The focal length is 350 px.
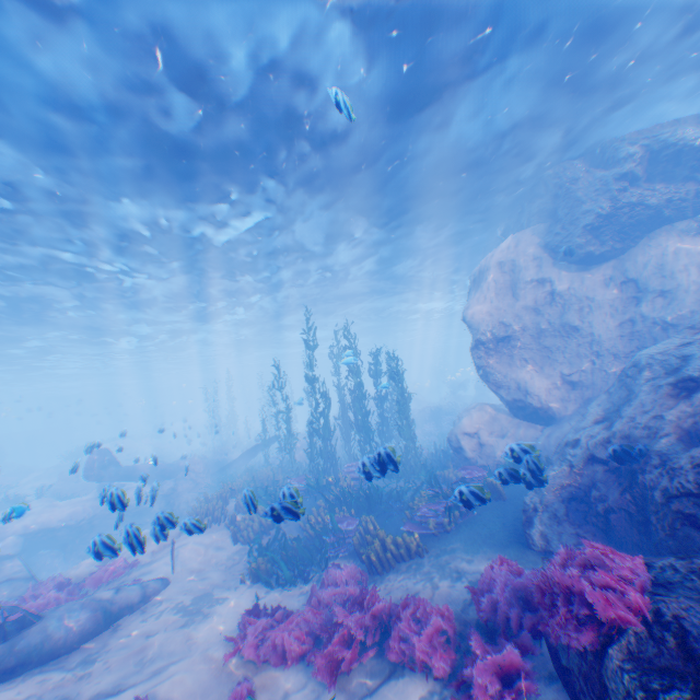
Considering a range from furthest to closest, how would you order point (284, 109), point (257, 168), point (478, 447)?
point (478, 447) > point (257, 168) > point (284, 109)

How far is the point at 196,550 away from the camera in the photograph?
11766mm

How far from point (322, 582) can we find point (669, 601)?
273 inches

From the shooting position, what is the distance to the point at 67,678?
677cm

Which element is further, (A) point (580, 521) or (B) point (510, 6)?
(B) point (510, 6)

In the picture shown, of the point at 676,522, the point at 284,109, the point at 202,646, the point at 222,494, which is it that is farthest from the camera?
the point at 222,494

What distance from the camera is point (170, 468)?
74.2 feet

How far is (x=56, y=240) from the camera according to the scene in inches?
583

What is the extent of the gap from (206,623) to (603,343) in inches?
567

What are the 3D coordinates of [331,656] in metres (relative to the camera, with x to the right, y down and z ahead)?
(-0.29, 4.94, 5.64)

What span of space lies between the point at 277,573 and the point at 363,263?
58.9ft

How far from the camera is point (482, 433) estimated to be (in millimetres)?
13328

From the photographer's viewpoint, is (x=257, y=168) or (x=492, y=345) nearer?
(x=257, y=168)

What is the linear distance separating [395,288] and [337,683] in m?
26.5

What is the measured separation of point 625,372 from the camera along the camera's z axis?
940 centimetres

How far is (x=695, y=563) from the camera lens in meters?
4.21

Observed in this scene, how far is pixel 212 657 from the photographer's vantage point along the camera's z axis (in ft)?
22.1

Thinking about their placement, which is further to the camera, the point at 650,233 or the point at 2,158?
the point at 650,233

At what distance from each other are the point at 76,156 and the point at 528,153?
15.6 m

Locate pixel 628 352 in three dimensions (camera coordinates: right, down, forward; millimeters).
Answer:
(9364, 92, 11773)

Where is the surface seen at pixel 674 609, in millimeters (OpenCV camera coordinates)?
(3288, 2634, 3549)

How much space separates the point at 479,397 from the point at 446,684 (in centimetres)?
3179

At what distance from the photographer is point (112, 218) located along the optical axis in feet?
45.4
